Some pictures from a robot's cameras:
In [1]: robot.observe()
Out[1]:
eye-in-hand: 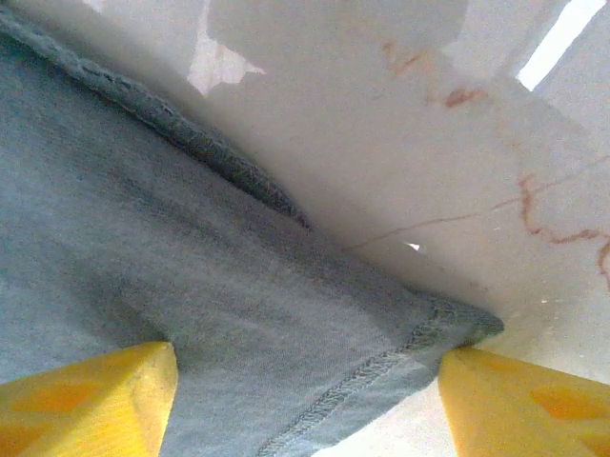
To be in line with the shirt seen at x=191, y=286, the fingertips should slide 2.5 centimeters to the left.
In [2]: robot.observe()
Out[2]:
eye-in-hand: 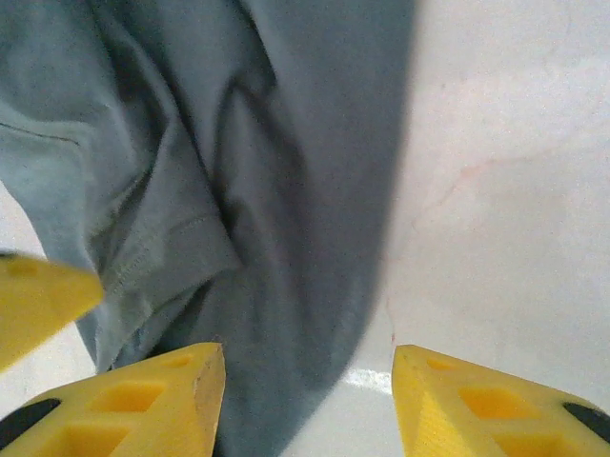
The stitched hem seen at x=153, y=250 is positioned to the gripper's left.
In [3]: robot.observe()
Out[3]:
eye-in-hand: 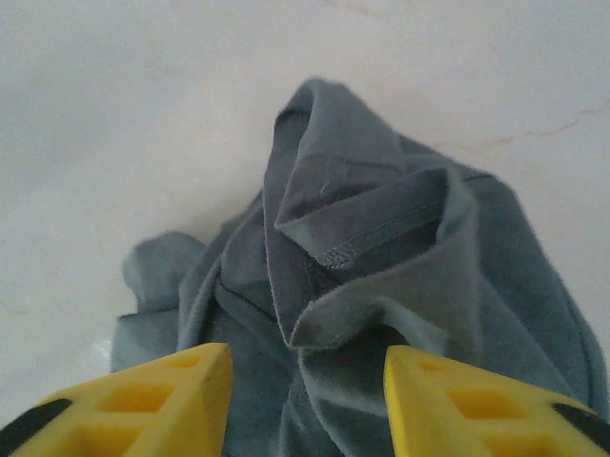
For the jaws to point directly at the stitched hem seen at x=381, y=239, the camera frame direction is up.
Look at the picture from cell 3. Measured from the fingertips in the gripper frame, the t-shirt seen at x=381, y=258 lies 2.5 centimeters to the right, 0.6 centimeters up and 4.1 centimeters forward.
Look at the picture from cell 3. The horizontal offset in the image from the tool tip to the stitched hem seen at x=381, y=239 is 2.5 centimeters to the right.
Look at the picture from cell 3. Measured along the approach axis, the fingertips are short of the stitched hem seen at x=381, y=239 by 4.4 centimeters.
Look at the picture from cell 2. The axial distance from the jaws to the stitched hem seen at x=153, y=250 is 7.8 centimeters.
